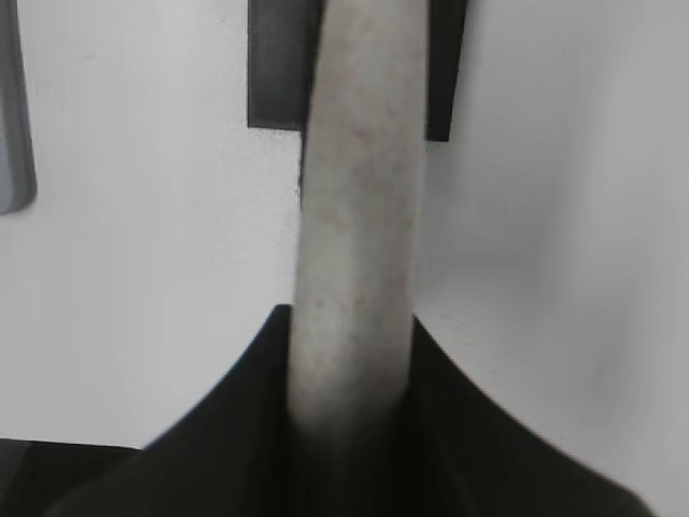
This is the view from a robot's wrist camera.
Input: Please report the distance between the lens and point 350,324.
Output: Approximately 3.1in.
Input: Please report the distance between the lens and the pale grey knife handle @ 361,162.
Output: Approximately 3.0in.
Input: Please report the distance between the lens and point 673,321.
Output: Approximately 9.5in.
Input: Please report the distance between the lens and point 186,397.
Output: Approximately 10.1in.
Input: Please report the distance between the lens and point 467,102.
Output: Approximately 8.1in.
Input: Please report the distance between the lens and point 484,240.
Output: Approximately 8.9in.
